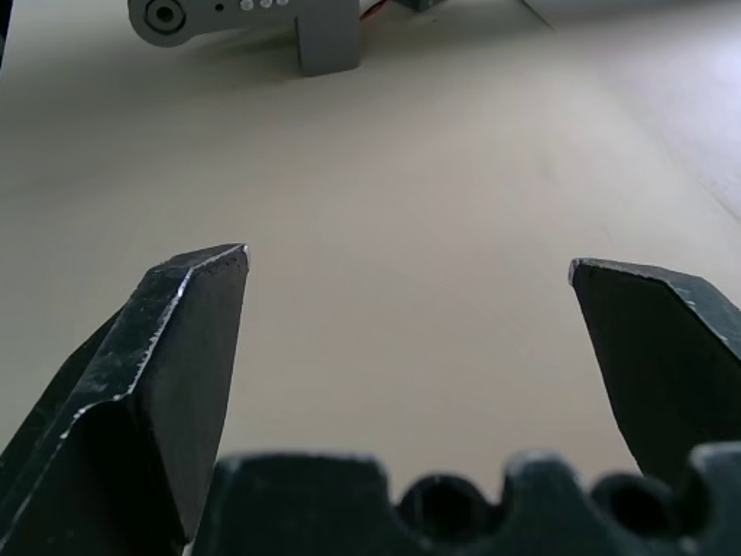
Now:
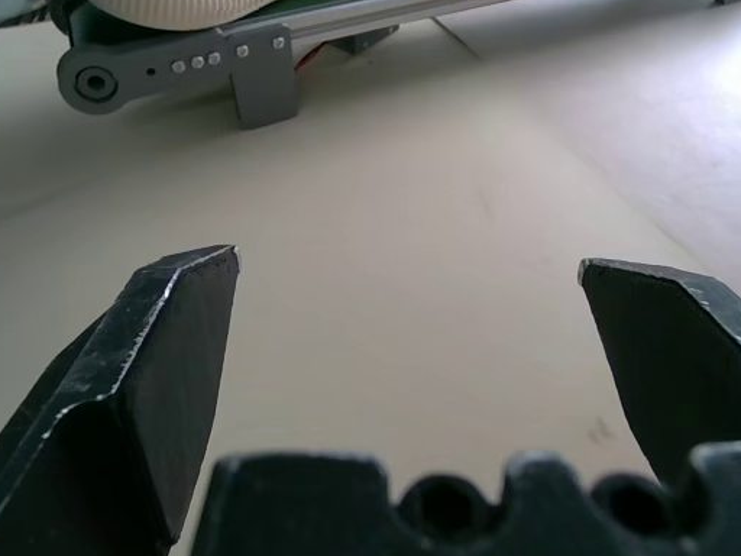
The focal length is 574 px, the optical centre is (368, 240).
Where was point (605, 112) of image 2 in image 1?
[675, 87]
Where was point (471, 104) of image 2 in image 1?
[535, 70]
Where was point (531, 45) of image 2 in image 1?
[602, 15]
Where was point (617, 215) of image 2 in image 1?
[681, 190]
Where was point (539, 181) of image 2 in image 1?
[601, 150]
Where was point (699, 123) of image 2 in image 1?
out of view
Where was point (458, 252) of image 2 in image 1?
[514, 212]
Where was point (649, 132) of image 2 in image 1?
[720, 111]
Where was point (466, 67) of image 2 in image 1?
[532, 32]
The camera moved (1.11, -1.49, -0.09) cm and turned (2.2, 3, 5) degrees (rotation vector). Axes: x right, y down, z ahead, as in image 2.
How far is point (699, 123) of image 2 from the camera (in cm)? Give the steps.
In image 1: out of view, so can't triangulate
Depth by eye ~ 36.6 cm
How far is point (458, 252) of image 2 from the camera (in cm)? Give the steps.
In image 1: (514, 212)
Lens distortion: small
Without the rotation = (514, 212) rotated by (-2.2, -3, -5) degrees = (480, 223)
Parallax in y = 223 - 252 = -29 px
Pixels from centre = 223 - 240 = -17 px
Depth = (focal length * move down - pixels from centre * move ahead) / parallax = (574 * (-1.49) - (-17) * (-0.09)) / (-29) = (-855.26 - 1.53) / (-29) = -856.79 / (-29) = 29.5 cm
